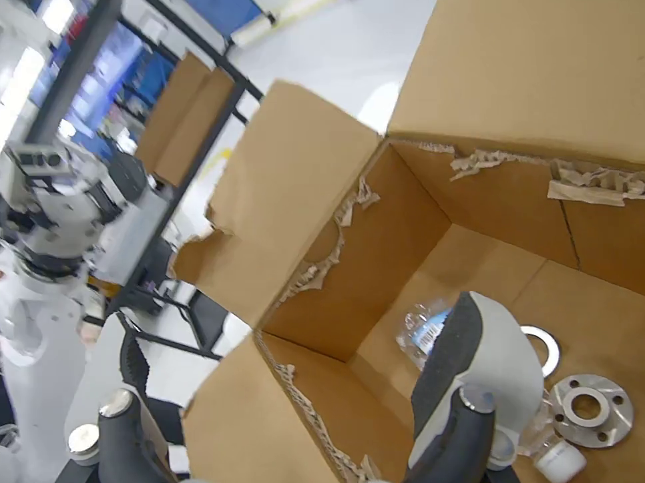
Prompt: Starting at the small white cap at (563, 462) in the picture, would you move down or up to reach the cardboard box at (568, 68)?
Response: up

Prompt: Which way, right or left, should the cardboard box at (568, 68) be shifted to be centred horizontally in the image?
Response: left

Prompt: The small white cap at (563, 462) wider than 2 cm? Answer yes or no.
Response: Yes.

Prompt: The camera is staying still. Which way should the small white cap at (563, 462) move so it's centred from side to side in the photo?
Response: left

